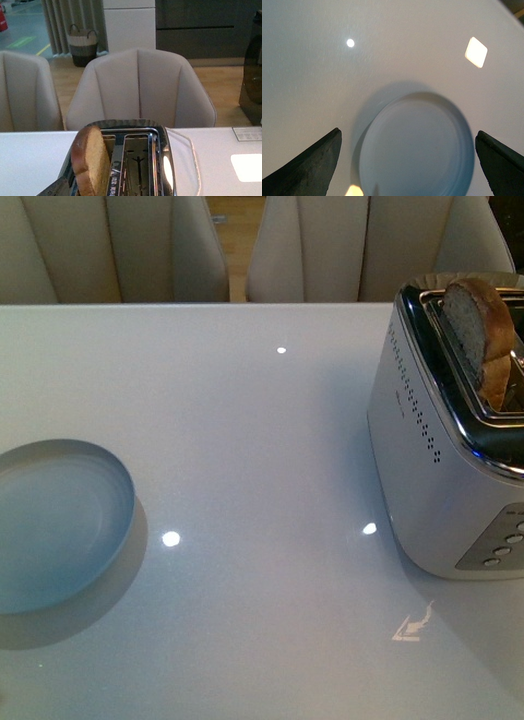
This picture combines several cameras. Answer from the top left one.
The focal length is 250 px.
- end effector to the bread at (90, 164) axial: 17.2 cm
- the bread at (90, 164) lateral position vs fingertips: 8.3 cm to the left
